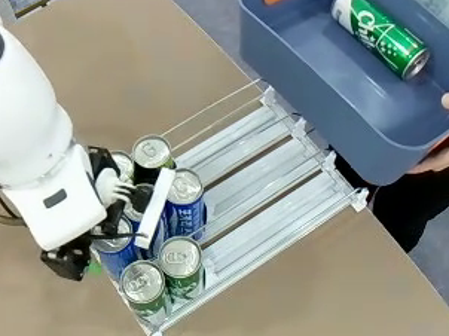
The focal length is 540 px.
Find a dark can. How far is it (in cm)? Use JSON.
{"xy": [182, 256], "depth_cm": 62.1}
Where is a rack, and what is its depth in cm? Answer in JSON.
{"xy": [274, 186], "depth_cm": 80.0}
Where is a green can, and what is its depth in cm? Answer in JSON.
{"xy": [402, 52], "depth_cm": 61.8}
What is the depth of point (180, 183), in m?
0.66
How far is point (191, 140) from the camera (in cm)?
83.9
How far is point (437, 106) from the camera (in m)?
0.63
